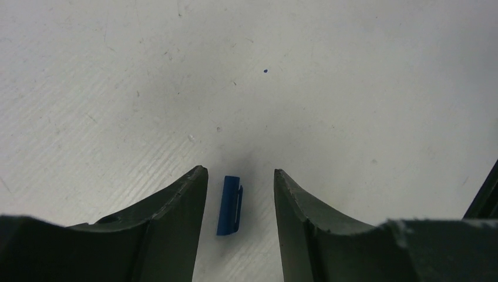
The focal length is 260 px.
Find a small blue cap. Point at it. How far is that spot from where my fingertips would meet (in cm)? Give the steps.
Where the fingertips would meet: at (238, 173), depth ≈ 14.9 cm
Small blue cap: at (229, 206), depth ≈ 18.4 cm
Forward = object depth − fingertip depth = 18.4 − 14.9 = 3.5 cm
Right of the fingertips ≈ -0.8 cm
Down from the fingertips ≈ 2.8 cm
Distance = √(forward² + right² + down²) = √(3.5² + (-0.8)² + 2.8²) = 4.6 cm
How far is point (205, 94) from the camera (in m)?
0.193
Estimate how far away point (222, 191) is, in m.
0.187
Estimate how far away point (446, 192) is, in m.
0.216
